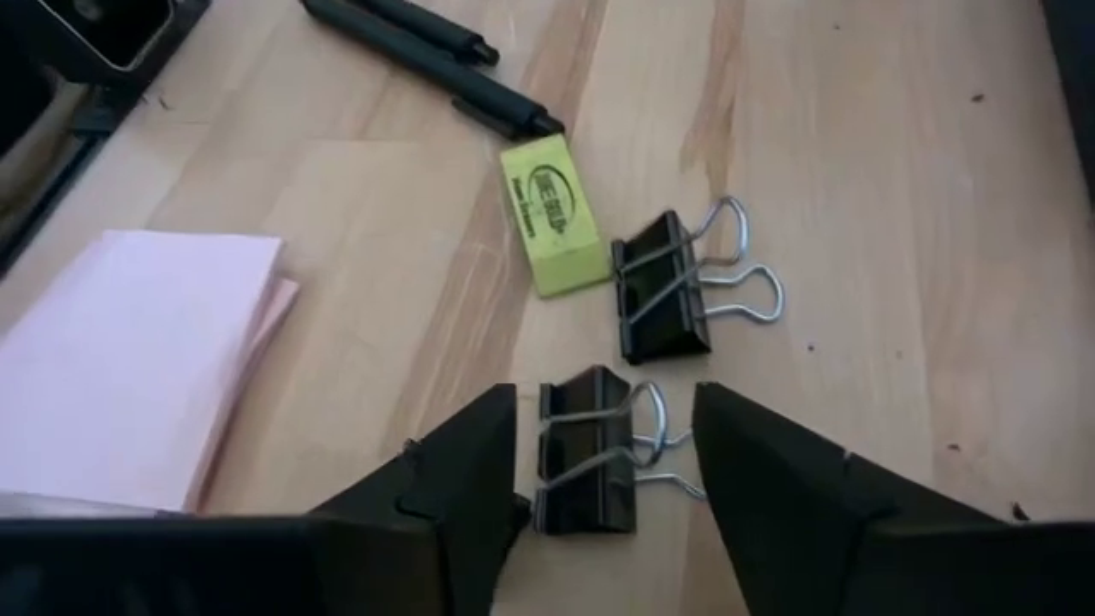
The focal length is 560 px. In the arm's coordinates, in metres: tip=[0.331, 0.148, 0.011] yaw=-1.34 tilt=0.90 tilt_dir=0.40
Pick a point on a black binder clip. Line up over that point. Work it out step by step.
Black binder clip: pixel (589, 449)
Going straight down, the gripper lands at: (611, 424)
Error right in the image ≈ -0.005 m
Error up in the image ≈ -0.005 m
Image right, in the arm's axes = (cos(yaw), sin(yaw)) = (cos(-1.34), sin(-1.34)) = (0.229, -0.973)
Image up, in the arm's axes = (-sin(yaw), cos(yaw)) = (0.973, 0.229)
Move = error right · image right + error up · image up = -0.005 · (0.229, -0.973) + (-0.005) · (0.973, 0.229) = (-0.006, 0.004) m
Target = tip + move = (0.331, 0.148) + (-0.006, 0.004) = (0.325, 0.152) m
Length of the move = √((-0.006)² + 0.004²) = 0.007 m
Lined up before the move (within 0.02 m)? 0.007 < 0.02, so yes
